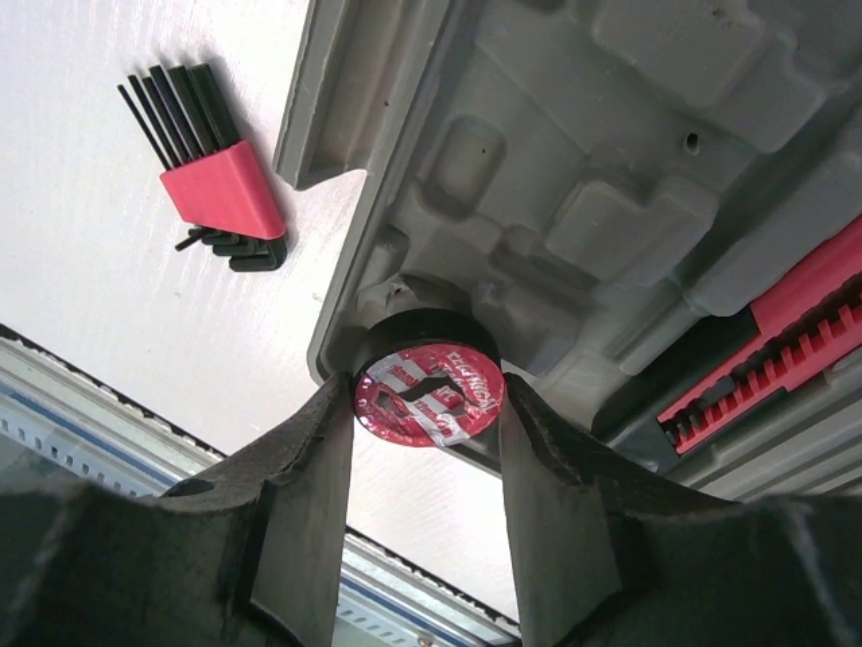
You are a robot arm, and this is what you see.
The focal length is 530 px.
Straight-line range from the fingertips to the round red sticker at column 430, row 392: 1.6 centimeters.
